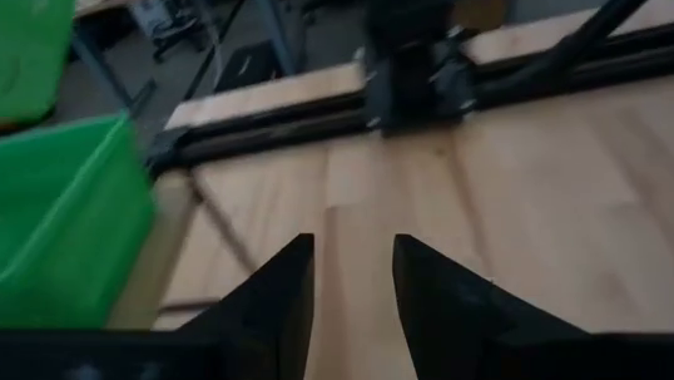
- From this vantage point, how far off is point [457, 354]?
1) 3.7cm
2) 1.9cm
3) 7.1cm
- 3
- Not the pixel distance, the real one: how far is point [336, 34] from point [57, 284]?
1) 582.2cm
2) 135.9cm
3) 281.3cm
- 3
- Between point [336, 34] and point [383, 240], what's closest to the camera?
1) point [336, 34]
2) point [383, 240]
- 2
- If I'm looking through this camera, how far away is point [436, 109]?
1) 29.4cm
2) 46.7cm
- 2
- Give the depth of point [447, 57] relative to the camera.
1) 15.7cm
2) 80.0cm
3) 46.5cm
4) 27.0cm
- 3
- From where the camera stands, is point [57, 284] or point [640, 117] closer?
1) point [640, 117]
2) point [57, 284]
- 2
